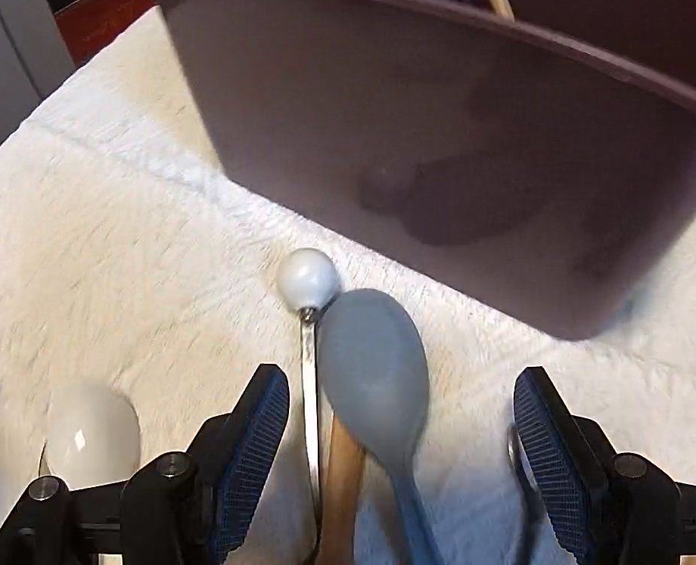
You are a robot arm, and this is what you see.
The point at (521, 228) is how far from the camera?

Around 11.4 cm.

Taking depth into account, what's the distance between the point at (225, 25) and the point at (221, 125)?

~5.6 cm

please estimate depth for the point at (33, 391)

The depth is 16.0 cm.

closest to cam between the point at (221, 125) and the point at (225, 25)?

the point at (225, 25)

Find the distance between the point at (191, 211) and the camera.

It's about 19.6 cm away.

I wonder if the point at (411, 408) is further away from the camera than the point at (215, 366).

No

